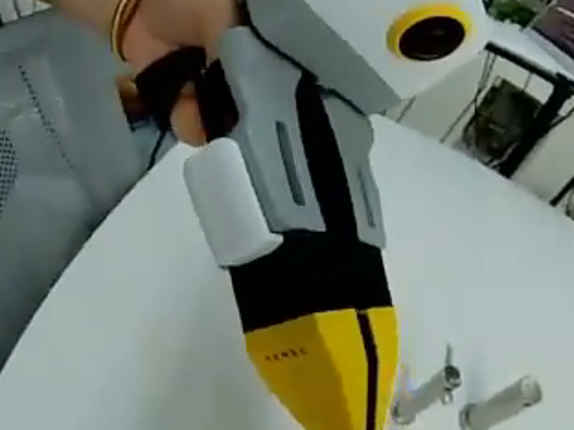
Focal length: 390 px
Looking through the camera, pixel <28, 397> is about 0.177 metres away.
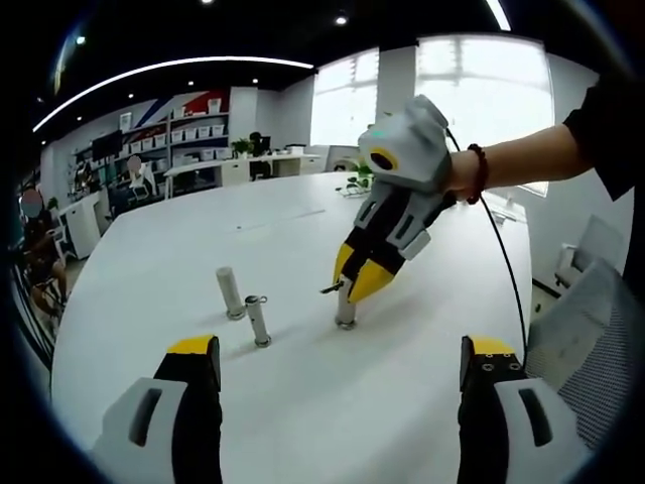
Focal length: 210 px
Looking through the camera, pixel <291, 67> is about 3.535 metres away.
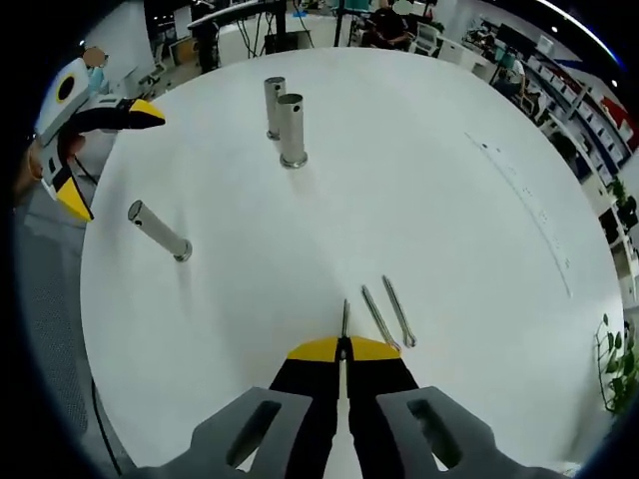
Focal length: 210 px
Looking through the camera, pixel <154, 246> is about 0.136 metres away.
